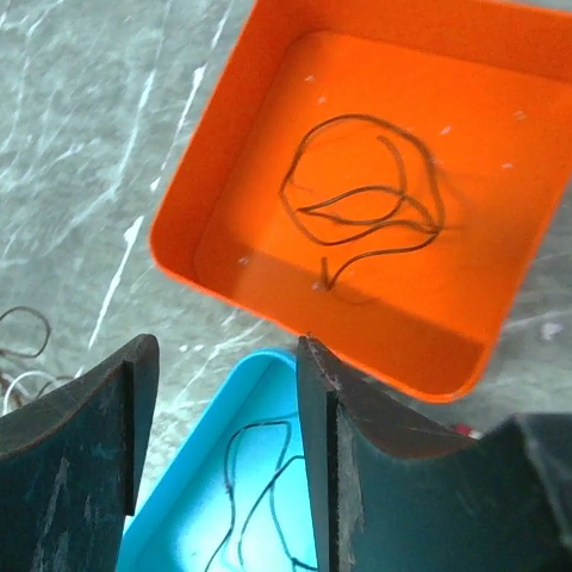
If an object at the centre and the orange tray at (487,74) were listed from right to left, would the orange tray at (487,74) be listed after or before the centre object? before
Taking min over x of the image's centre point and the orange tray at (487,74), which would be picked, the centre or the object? the centre
